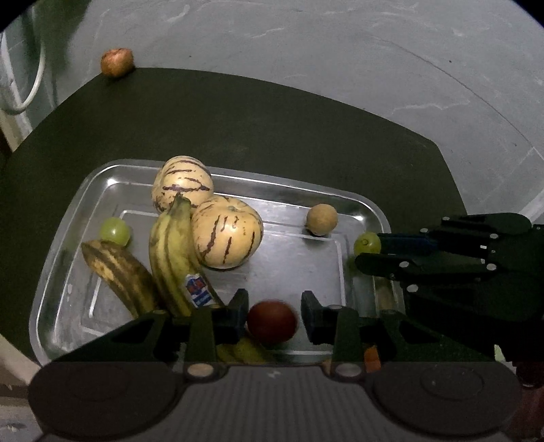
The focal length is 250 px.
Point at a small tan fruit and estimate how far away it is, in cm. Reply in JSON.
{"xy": [322, 219], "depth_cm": 20.7}
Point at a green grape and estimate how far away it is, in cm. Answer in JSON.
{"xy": [114, 231], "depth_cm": 16.4}
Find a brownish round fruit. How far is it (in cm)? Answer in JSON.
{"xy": [116, 62], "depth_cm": 28.7}
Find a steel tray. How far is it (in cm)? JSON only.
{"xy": [292, 190], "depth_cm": 23.0}
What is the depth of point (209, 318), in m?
0.090
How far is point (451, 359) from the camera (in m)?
0.055
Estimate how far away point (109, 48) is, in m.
0.309
